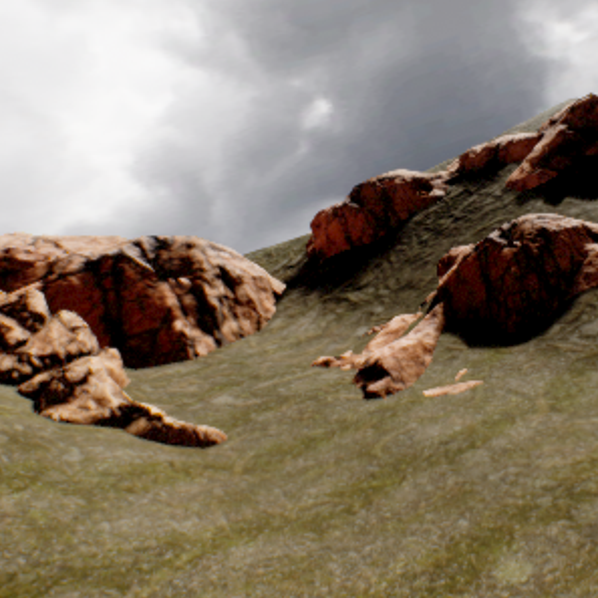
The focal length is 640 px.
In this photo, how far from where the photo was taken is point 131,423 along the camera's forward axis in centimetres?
1800

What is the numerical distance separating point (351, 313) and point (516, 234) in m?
8.08

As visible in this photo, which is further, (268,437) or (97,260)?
(97,260)

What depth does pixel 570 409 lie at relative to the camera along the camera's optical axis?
14.3 metres

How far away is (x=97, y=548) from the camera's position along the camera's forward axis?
12.4 meters

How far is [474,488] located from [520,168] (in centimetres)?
1959

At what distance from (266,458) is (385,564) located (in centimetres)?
552

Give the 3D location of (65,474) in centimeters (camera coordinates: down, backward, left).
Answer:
(329, -1502, 440)

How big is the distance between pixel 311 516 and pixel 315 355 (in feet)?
38.0

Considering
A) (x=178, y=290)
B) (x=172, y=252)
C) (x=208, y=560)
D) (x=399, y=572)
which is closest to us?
(x=399, y=572)

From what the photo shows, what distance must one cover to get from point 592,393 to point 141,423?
10.9 meters

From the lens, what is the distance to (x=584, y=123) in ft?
89.8

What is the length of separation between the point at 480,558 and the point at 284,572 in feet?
9.91

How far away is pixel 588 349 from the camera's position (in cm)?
1666

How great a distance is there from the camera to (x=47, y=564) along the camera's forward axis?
39.4ft

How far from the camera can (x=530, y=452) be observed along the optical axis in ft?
42.5

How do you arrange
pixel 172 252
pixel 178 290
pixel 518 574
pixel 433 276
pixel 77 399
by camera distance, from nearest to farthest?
1. pixel 518 574
2. pixel 77 399
3. pixel 433 276
4. pixel 178 290
5. pixel 172 252

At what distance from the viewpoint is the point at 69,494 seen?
14.3 m

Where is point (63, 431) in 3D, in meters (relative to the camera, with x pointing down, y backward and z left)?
(2.79, -16.91, 5.07)

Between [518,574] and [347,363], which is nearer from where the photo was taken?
[518,574]

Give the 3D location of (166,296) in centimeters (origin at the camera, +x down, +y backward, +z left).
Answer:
(-32, -2829, 508)

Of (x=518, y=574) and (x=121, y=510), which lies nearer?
(x=518, y=574)

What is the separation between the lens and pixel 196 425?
57.4ft
